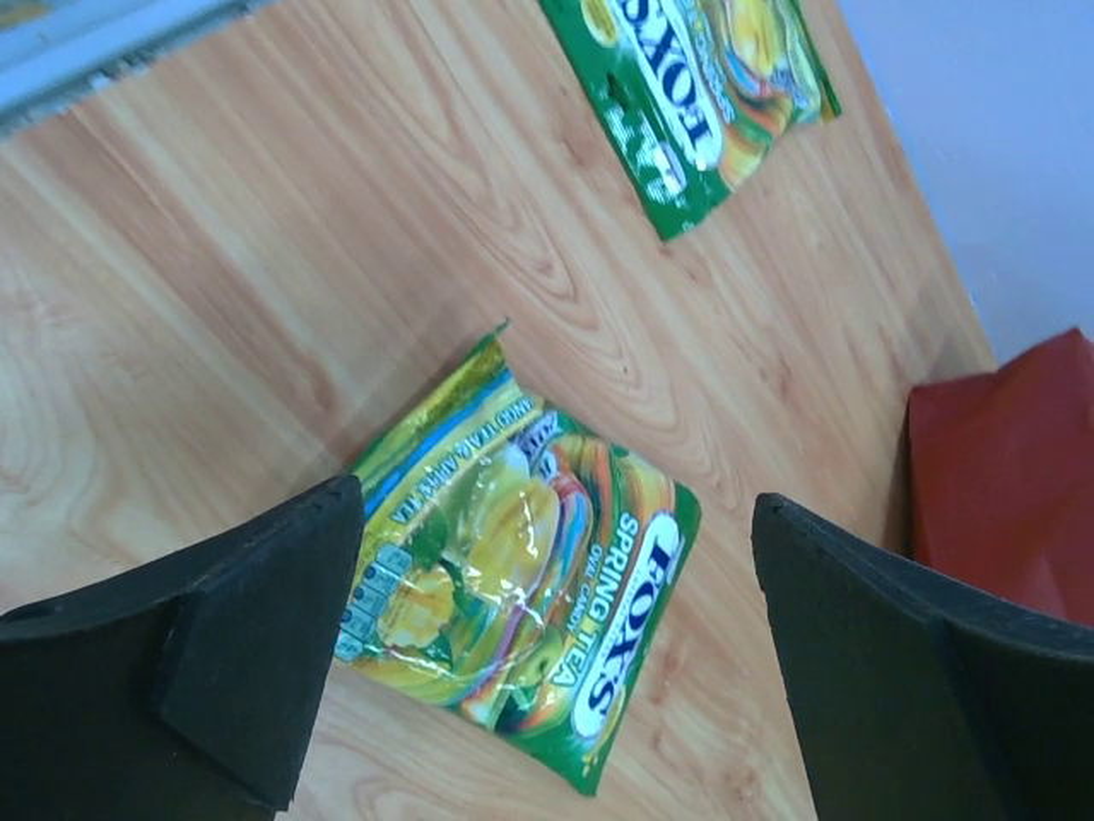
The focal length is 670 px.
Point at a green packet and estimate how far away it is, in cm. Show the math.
Position in the image: (525, 546)
Edges: (434, 704), (585, 426)
Apparent size = √((585 - 434)² + (704 - 426)²) = 316 px
Real size ≈ 11.6 cm
Depth = focal length × real size / apparent size = 670 × 11.6 / 316 = 24.6 cm
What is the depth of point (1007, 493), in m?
0.388
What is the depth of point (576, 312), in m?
0.306
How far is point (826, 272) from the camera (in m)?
0.428
